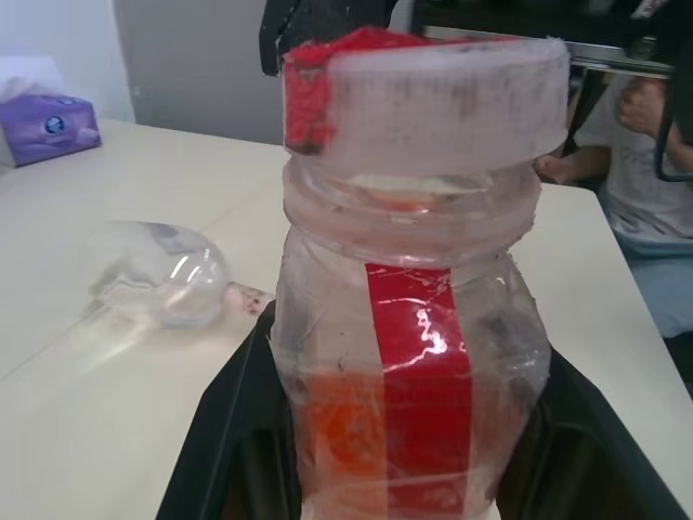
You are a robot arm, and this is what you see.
pixel (156, 299) depth (from camera) - 27.6 centimetres
pixel (343, 484) depth (from camera) - 6.4 centimetres
pixel (657, 212) depth (from camera) - 91.2 centimetres
pixel (73, 350) depth (from camera) - 26.8 centimetres
pixel (204, 335) depth (from camera) - 28.3 centimetres
pixel (447, 439) depth (from camera) - 5.9 centimetres
viewer distance to pixel (145, 337) - 28.0 centimetres
dist pixel (73, 350) to pixel (447, 439) - 28.1 centimetres
